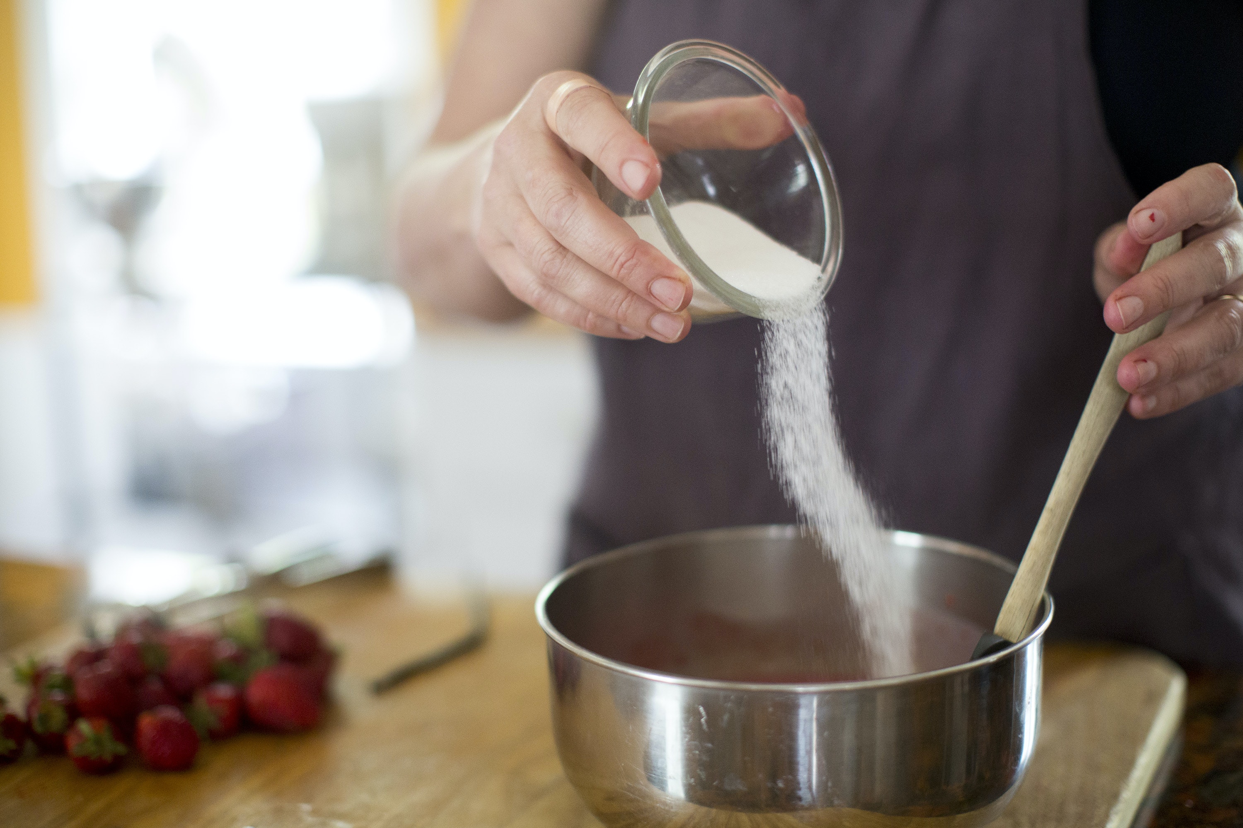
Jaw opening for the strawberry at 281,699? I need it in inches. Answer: 1.2 inches.
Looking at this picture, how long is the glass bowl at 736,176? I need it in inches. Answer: 4.8 inches.
